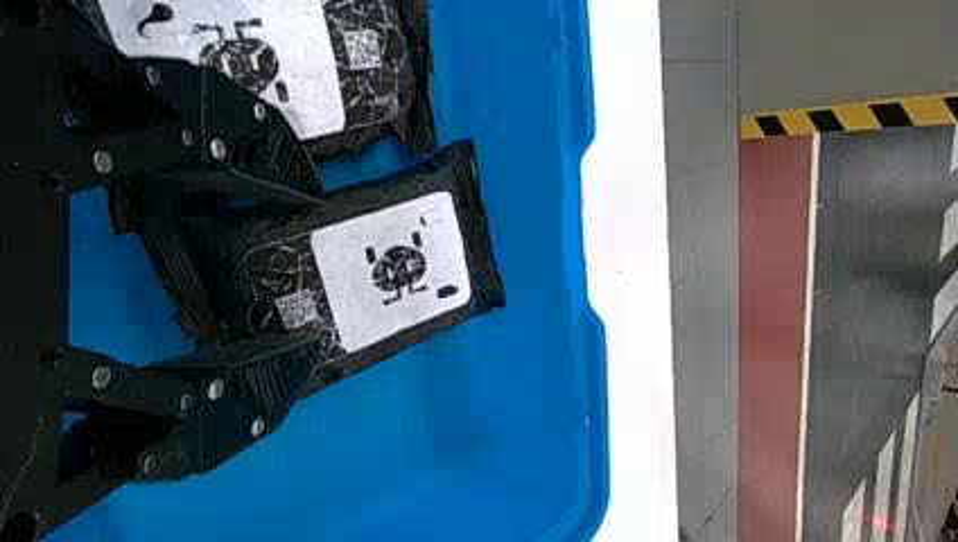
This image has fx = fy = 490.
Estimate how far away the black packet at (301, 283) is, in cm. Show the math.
Physical size ≈ 13.0 cm
Edges: (185, 309), (490, 243)
Size in pixels = sqrt((490 - 185)^2 + (309 - 243)^2) = 312 px
Distance from the camera = focal length * physical size / size in pixels = 490 * 13.0 / 312 = 20.4 cm
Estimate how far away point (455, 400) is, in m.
0.286
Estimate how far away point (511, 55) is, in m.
0.221
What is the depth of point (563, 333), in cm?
24.4
